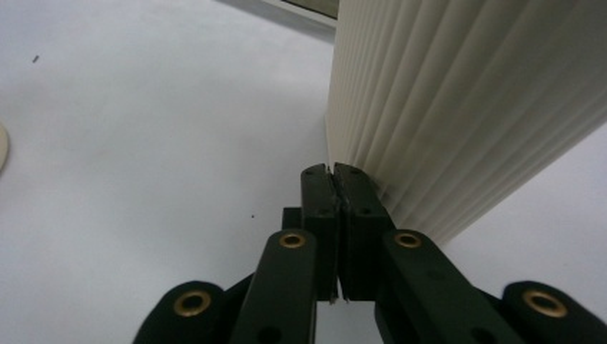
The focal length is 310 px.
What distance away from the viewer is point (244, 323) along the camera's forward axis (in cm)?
5.0

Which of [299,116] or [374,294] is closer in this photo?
[374,294]

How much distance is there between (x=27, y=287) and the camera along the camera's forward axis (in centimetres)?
12.2

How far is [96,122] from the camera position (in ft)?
0.54

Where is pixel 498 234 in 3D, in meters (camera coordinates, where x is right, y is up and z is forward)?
(0.088, -0.028, 0.138)

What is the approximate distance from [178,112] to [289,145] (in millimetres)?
65

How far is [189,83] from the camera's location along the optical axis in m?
0.18

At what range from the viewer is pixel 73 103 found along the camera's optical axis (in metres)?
0.17

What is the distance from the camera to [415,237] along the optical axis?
71 millimetres

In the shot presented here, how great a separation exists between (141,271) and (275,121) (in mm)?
95

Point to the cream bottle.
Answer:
(460, 108)

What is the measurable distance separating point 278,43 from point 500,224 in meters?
0.16

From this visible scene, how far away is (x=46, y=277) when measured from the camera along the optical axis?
0.12m

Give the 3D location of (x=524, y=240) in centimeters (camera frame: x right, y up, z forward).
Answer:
(9.8, -3.0, 13.7)

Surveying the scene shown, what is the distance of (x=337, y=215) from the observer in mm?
79

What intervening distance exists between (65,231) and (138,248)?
0.04 metres

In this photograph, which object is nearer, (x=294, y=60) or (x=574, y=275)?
(x=574, y=275)

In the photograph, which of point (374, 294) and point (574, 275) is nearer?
point (374, 294)
